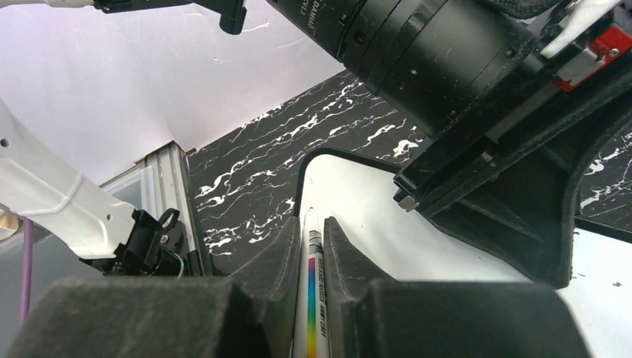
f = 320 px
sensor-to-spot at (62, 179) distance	12 inches
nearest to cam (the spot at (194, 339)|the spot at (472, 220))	the spot at (194, 339)
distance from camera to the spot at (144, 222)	16 inches
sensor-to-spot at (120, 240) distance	14 inches
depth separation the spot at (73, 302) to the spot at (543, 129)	3 inches
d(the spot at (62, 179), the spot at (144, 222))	4 inches
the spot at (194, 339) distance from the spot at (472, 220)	6 inches
